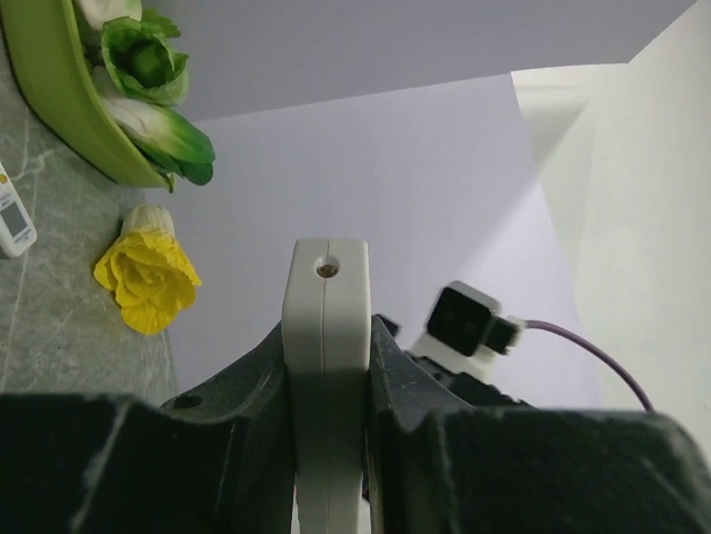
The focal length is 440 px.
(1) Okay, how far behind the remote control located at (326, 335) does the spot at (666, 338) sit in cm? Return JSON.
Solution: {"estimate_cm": 95.2}
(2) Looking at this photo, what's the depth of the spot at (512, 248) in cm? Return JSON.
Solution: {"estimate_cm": 98.7}
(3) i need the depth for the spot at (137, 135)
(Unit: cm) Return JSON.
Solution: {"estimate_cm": 54.7}
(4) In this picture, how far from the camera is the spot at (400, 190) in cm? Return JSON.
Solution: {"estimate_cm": 96.8}
